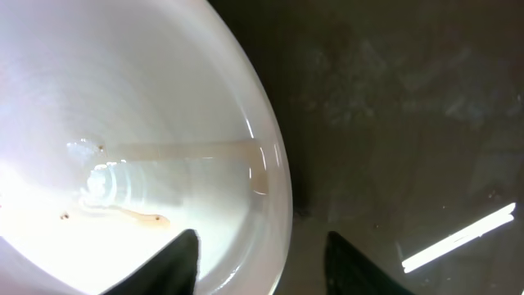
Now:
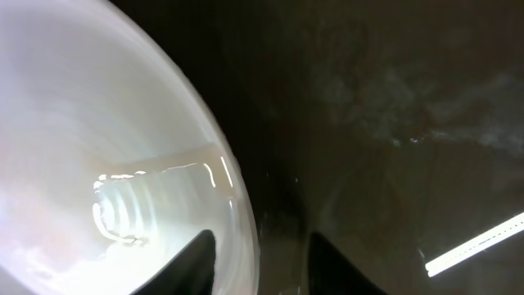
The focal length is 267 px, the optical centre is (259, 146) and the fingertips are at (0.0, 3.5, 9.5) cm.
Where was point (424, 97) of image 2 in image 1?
[396, 67]
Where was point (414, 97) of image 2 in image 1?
[387, 66]
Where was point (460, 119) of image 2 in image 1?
[427, 90]
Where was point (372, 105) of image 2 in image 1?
[348, 73]
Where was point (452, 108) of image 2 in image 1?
[420, 79]
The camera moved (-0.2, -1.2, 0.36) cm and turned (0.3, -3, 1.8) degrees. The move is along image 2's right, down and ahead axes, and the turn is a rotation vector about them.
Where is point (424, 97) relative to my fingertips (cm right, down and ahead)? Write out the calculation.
Same point in image 1: (396, 67)
Lens distortion: small
With the camera's turn undone = (396, 67) rotated by (-0.3, 3, -1.8) degrees = (411, 62)
Disparity in y = 62 - 97 = -35 px
Pixels from centre = 62 - 146 = -84 px
Depth = (focal length * move down - pixels from centre * move ahead) / disparity = (267 * (-1.2) - (-84) * 0.36) / (-35) = (-320.4 - (-30.24)) / (-35) = -290.16 / (-35) = 8.3 cm
Right of the camera = (x - centre x) * depth / focal length = (424 - 259) * 8.3 / 267 = 5.1 cm
Down from the camera = (y - centre y) * depth / focal length = (97 - 146) * 8.3 / 267 = -1.5 cm
From the fingertips = (right, down, depth) - fingertips = (5.1, -1.5, 8.3) - (0.0, 3.5, 9.5) = (5.1, -5.0, -1.2) cm
Between the fingers? no
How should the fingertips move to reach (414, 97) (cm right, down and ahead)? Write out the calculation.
Same point in image 1: (387, 66)
Lens distortion: small
With the camera's turn undone = (387, 66) rotated by (-0.3, 3, -1.8) degrees = (402, 61)
Disparity in y = 61 - 97 = -36 px
Pixels from centre = 61 - 146 = -85 px
Depth = (focal length * move down - pixels from centre * move ahead) / disparity = (267 * (-1.2) - (-85) * 0.36) / (-36) = (-320.4 - (-30.6)) / (-36) = -289.8 / (-36) = 8.1 cm
Right of the camera = (x - centre x) * depth / focal length = (414 - 259) * 8.1 / 267 = 4.7 cm
Down from the camera = (y - centre y) * depth / focal length = (97 - 146) * 8.1 / 267 = -1.5 cm
From the fingertips = (right, down, depth) - fingertips = (4.7, -1.5, 8.1) - (0.0, 3.5, 9.5) = (4.7, -5.0, -1.4) cm
Between the fingers? no
